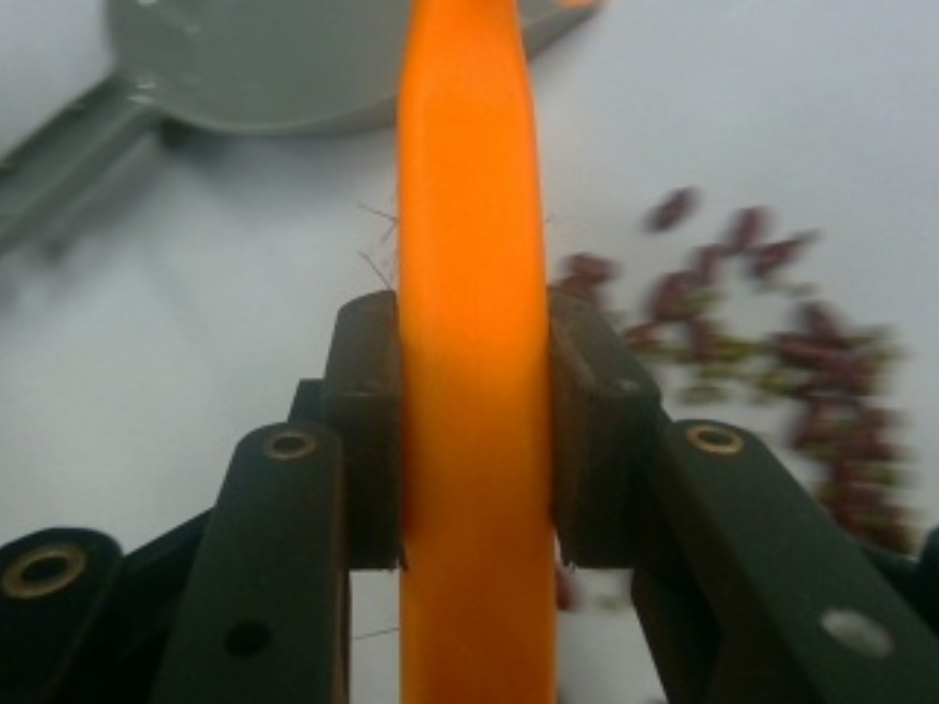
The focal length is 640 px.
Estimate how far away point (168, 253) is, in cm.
24.3
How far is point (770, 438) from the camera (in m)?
0.17
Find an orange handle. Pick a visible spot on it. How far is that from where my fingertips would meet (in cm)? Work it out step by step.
Where the fingertips would meet: at (466, 388), depth ≈ 11.2 cm
Orange handle: at (479, 541), depth ≈ 8.2 cm
Ahead = object depth − fingertip depth = 8.2 − 11.2 = -3.0 cm
Right of the fingertips ≈ -0.1 cm
Down from the fingertips ≈ 1.8 cm
Distance = √(ahead² + right² + down²) = √((-3.0)² + (-0.1)² + 1.8²) = 3.5 cm
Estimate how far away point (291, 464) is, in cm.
6.9
